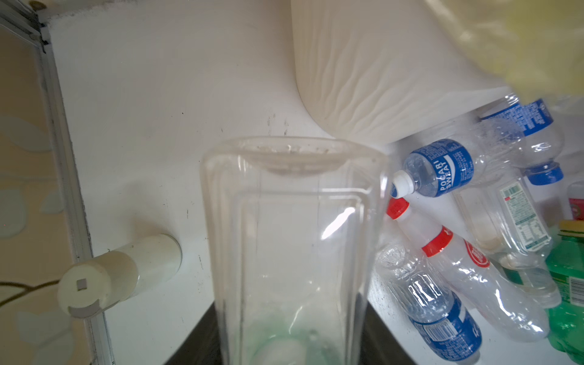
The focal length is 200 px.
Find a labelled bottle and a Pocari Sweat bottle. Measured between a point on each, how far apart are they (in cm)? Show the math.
Labelled bottle: at (436, 312), depth ≈ 22.9 cm
Pocari Sweat bottle: at (449, 162), depth ≈ 23.7 cm
Gap across the image ≈ 16.0 cm
Depth gap = 23.7 - 22.9 = 0.8 cm
Distance = √(gap across the image² + depth gap²) = √(16.0² + 0.8²) = 16.0 cm
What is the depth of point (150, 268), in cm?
23.1
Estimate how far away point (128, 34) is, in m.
0.32
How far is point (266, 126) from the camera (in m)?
0.31
